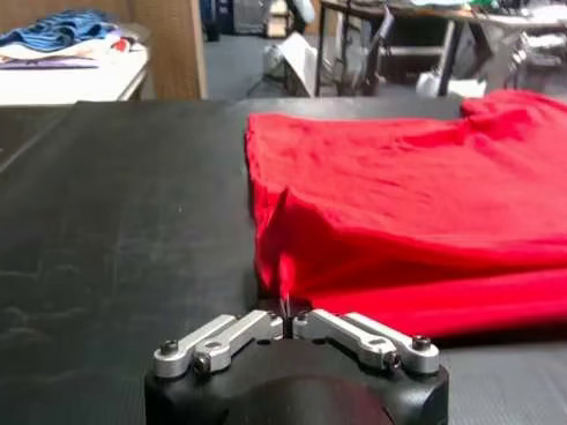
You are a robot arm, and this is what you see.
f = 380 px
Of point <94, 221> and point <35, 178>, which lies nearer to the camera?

Point <94, 221>

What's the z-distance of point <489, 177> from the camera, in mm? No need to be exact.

365 mm

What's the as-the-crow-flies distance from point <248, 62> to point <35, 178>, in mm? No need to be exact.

4247 mm

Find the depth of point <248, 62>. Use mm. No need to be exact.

4255 mm

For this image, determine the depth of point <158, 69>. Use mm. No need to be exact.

1070 mm

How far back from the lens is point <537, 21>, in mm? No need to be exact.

1386 mm

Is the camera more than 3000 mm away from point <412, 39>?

Yes

